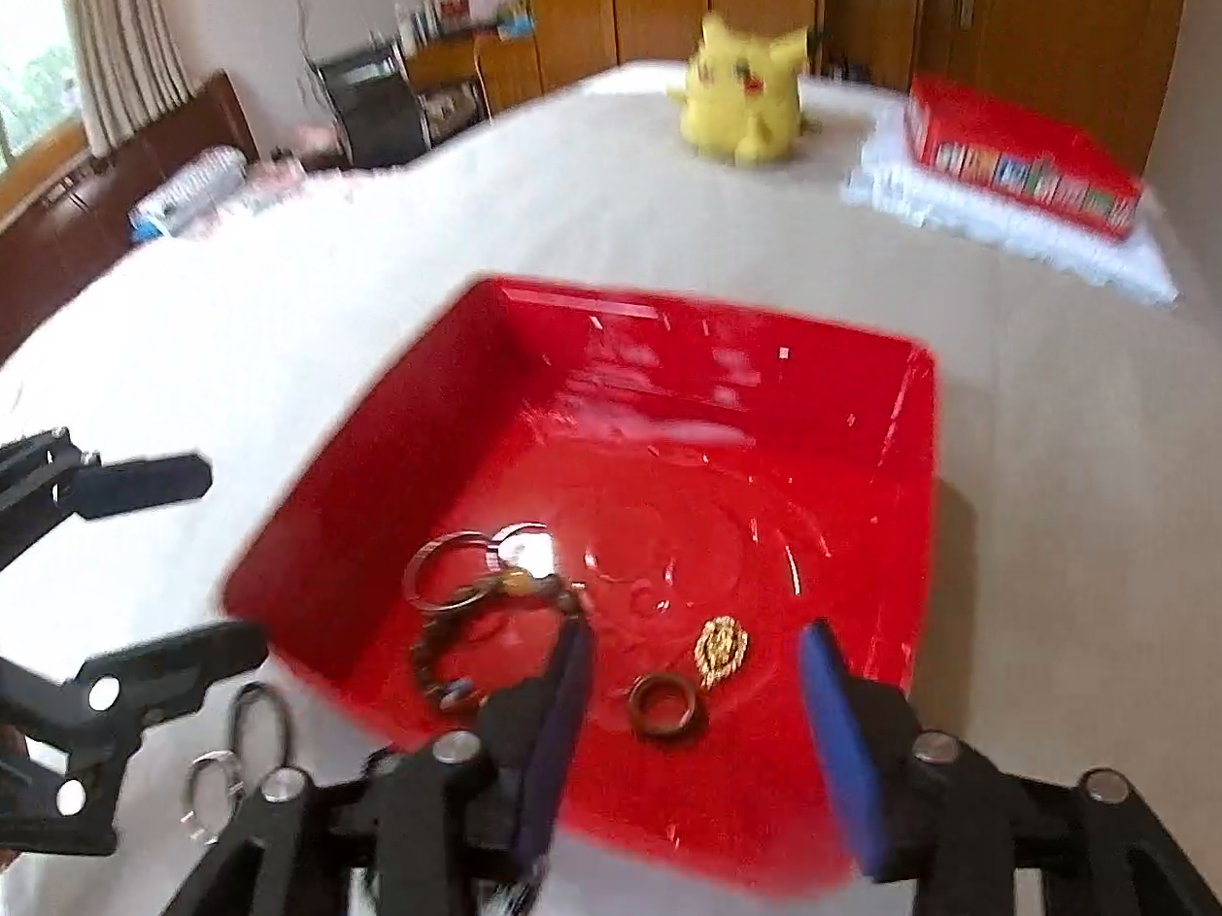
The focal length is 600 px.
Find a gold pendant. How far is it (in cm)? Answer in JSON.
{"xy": [722, 647], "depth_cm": 23.7}
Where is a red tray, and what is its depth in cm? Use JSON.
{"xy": [695, 322], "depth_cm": 29.2}
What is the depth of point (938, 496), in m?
0.29
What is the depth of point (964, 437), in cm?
31.2
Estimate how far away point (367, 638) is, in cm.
24.1
